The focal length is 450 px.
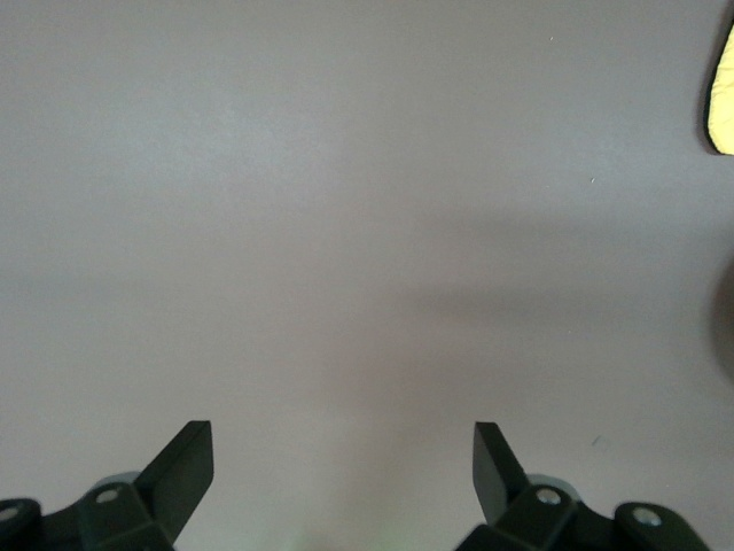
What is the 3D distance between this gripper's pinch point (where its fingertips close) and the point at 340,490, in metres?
0.574

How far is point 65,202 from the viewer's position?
583mm

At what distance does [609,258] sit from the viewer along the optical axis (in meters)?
0.596

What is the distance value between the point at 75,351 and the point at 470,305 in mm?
563

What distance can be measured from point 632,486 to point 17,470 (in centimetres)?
93.7

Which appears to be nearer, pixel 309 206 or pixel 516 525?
pixel 516 525

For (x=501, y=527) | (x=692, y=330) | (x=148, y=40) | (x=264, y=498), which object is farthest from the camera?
(x=264, y=498)

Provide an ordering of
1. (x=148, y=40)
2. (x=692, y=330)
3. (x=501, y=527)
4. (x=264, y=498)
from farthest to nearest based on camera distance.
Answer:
(x=264, y=498), (x=692, y=330), (x=148, y=40), (x=501, y=527)

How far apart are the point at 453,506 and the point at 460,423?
0.472 ft

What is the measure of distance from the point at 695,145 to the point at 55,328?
2.938 ft

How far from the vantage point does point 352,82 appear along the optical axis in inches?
21.60

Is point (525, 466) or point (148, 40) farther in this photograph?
point (525, 466)

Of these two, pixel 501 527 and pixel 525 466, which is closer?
pixel 501 527

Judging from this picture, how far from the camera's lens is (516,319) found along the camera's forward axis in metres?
0.614

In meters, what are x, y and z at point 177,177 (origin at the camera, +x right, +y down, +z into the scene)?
(-0.252, -0.134, 0.575)

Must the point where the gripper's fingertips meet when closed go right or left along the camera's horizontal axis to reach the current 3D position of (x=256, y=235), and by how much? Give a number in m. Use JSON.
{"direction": "left", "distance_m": 0.142}

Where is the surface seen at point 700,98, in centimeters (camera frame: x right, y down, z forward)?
(41.2, -22.8, 55.1)

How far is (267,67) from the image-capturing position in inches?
21.48

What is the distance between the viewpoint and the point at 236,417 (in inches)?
25.57

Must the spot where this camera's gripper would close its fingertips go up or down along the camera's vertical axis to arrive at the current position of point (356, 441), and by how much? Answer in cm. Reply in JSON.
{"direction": "down", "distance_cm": 17.6}

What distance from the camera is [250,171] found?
57.3 cm

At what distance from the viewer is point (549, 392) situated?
638 millimetres

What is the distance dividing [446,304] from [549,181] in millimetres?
209

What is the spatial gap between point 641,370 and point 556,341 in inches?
5.28

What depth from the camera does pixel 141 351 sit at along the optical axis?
628mm

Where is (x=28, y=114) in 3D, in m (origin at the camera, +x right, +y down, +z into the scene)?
(-0.434, -0.211, 0.559)

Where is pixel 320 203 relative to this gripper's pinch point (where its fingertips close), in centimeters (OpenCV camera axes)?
(-5.5, -16.2, 41.7)
